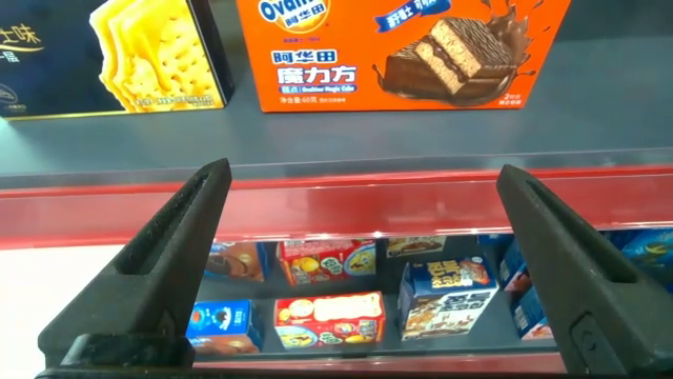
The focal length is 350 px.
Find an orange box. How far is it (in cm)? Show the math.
Position in the image: (349, 54)
Edges: (249, 55), (546, 55)
Size in the image = 546 - 249 = 297 px
Actual size ≈ 17.7 cm
Depth = focal length · actual size / size in the image = 350 · 17.7 / 297 = 20.9 cm
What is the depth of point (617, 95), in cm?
24.0
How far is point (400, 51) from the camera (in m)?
0.203
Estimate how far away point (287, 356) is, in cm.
49.6
